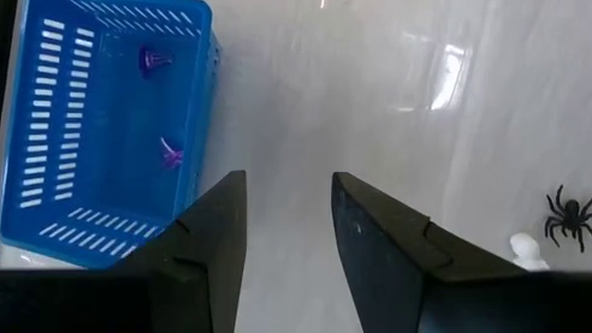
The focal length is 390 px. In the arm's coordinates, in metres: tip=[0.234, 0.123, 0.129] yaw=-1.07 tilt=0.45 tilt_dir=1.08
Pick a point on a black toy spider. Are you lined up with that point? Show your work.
Black toy spider: at (570, 218)
Where the gripper would land: (328, 156)
Gap right in the image ~ 0.130 m
Gap up in the image ~ -0.031 m
Image right, in the arm's axes = (cos(yaw), sin(yaw)) = (cos(-1.07), sin(-1.07)) = (0.480, -0.877)
Image up, in the arm's axes = (-sin(yaw), cos(yaw)) = (0.877, 0.480)
Move = gap right * image right + gap up * image up = 0.130 * (0.480, -0.877) + (-0.031) * (0.877, 0.480) = (0.035, -0.129) m
Goal = tip + move = (0.234, 0.123) + (0.035, -0.129) = (0.269, -0.006) m
Length of the move = sqrt(0.035**2 + (-0.129)**2) = 0.134 m
Lined up (within 0.02 m)? 0.134 >= 0.02, so no
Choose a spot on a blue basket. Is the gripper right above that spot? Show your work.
Blue basket: at (119, 52)
Where the gripper would land: (328, 156)
Gap right in the image ~ -0.139 m
Gap up in the image ~ 0.069 m
Image right, in the arm's axes = (cos(yaw), sin(yaw)) = (cos(-1.07), sin(-1.07)) = (0.480, -0.877)
Image up, in the arm's axes = (-sin(yaw), cos(yaw)) = (0.877, 0.480)
Move = gap right * image right + gap up * image up = -0.139 * (0.480, -0.877) + 0.069 * (0.877, 0.480) = (-0.006, 0.155) m
Goal = tip + move = (0.234, 0.123) + (-0.006, 0.155) = (0.228, 0.278) m
Length of the move = sqrt((-0.006)**2 + 0.155**2) = 0.155 m
Lined up (within 0.02 m)? 0.155 >= 0.02, so no
